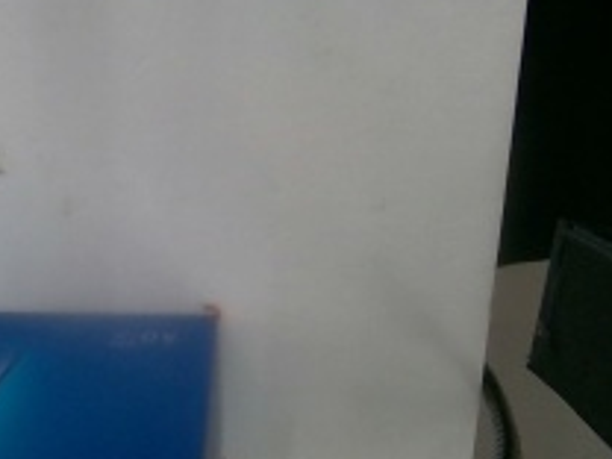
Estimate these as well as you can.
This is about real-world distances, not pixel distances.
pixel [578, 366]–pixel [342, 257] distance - 9.7 in
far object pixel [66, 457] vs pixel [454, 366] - pixel [454, 366]
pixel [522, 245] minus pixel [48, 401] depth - 9.2 in
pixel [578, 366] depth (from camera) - 3.8 in
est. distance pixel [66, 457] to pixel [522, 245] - 14.3 in
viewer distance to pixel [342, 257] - 13.5 in
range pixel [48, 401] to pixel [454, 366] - 8.6 in
